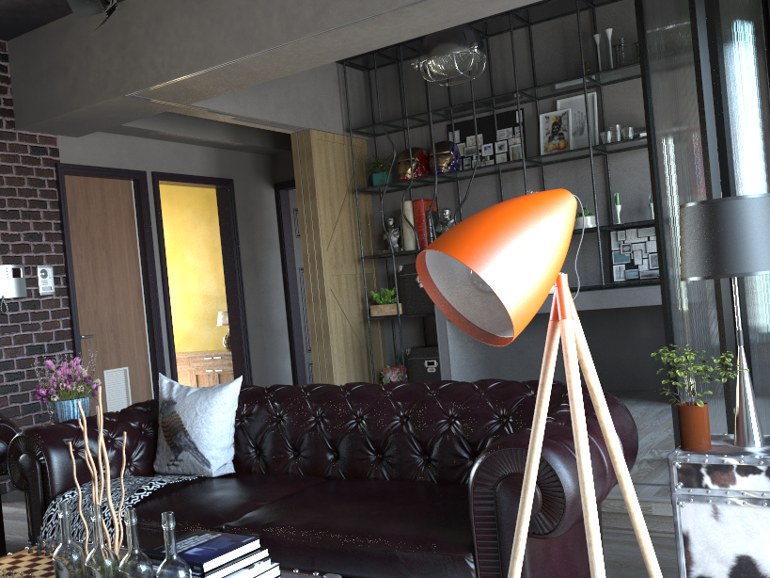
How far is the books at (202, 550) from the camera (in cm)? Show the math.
Endpoints: (145, 552), (260, 545)
Real span ≈ 32.5 cm
Span in pixels = √((260 - 145)² + (552 - 545)²) = 115 px
Focal length ≈ 830 px
Depth = focal length · real span / span in pixels = 830 · 32.5 / 115 = 234.6 cm
